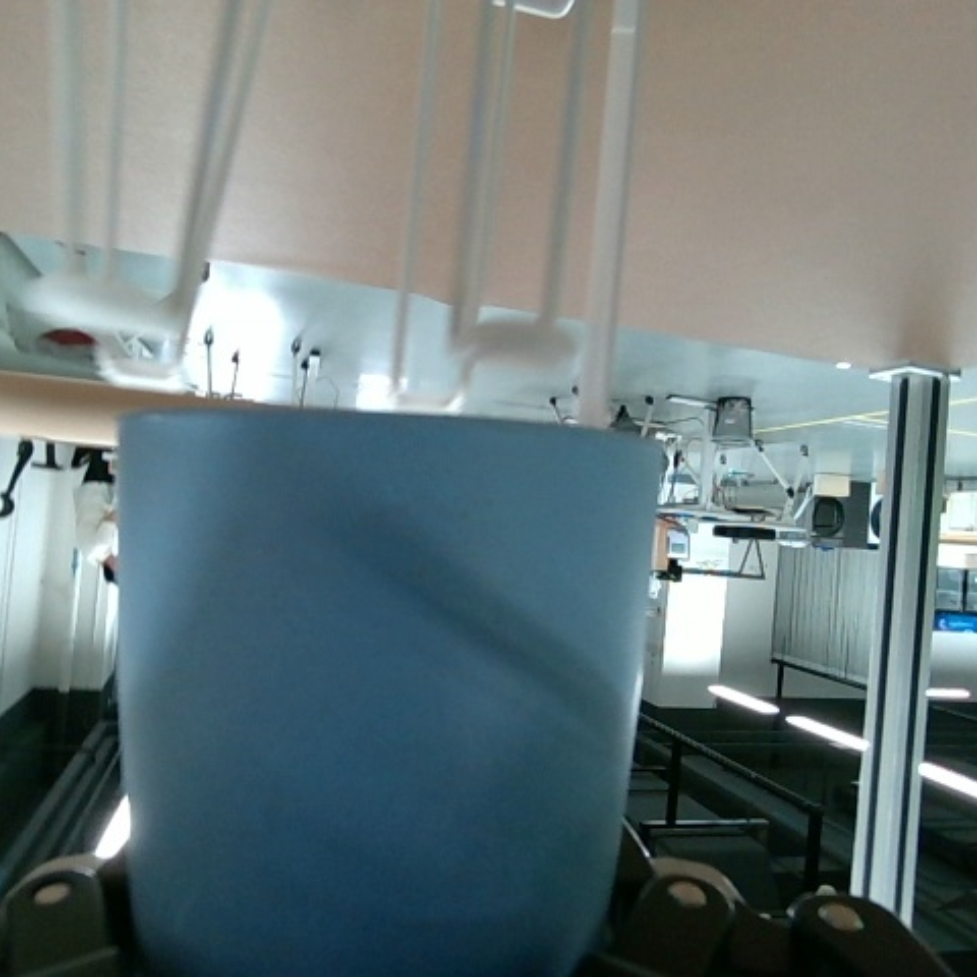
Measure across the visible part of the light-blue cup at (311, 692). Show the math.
Actual size ≈ 6.8 cm
Endpoints: (120, 691), (635, 696)
Size in pixels = sqrt((635 - 120)^2 + (696 - 691)^2) = 515 px
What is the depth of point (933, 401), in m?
0.74
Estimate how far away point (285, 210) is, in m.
0.49
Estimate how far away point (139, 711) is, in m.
0.10
